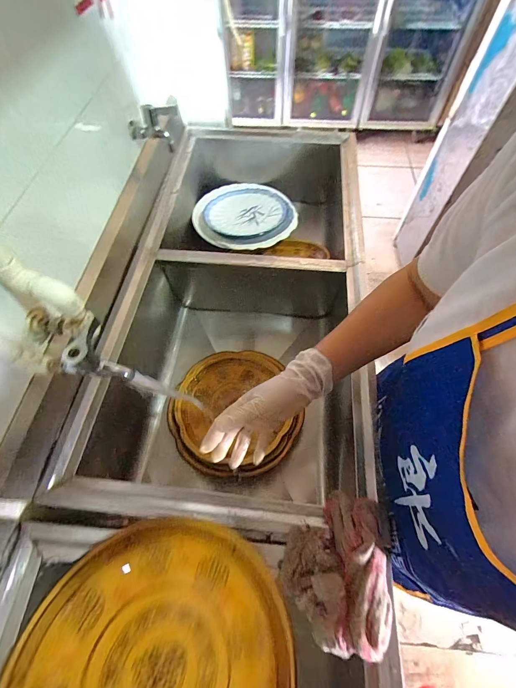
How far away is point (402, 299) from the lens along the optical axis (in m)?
0.420

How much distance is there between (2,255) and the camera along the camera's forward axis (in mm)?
350

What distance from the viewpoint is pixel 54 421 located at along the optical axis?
479mm

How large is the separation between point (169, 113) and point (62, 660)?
82.4cm

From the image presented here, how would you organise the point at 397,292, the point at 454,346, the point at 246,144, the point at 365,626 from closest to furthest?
the point at 454,346, the point at 365,626, the point at 397,292, the point at 246,144

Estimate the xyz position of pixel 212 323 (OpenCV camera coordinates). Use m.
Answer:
(-0.133, -0.060, 0.893)

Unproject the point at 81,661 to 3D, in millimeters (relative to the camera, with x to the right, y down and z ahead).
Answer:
(-151, 271, 262)

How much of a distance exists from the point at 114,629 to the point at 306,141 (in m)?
1.104

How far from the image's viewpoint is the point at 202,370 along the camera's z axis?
0.712m

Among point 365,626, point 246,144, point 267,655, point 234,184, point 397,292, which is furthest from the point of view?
point 234,184

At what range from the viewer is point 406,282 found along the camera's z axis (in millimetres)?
417

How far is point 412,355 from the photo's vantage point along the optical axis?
30.1 cm

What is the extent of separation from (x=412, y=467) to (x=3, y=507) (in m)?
0.501

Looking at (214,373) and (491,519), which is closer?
(491,519)

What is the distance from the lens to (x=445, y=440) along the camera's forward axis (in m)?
0.246

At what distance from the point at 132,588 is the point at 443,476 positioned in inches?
12.22

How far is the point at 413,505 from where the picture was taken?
11.15 inches

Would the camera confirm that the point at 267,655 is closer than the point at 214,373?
Yes

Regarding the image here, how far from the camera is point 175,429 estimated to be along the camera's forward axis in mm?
635

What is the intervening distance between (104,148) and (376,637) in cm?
123.7

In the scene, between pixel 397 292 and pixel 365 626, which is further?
pixel 397 292

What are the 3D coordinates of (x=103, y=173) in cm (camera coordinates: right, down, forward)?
(-50.6, -56.1, 100.5)

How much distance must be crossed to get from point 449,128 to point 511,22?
39.5cm
